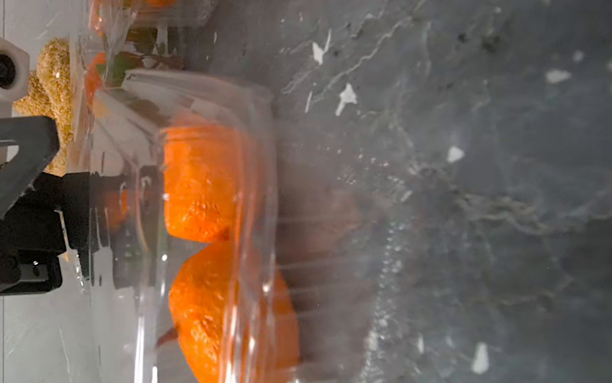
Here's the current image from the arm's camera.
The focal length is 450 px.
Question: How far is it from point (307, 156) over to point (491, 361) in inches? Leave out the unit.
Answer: 3.5

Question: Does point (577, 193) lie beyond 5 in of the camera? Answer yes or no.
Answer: no

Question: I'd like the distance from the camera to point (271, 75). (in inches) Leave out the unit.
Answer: 8.1

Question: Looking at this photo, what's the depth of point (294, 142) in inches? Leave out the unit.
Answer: 7.5

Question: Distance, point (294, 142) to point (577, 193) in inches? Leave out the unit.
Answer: 4.1

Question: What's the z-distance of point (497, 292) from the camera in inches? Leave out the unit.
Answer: 4.7

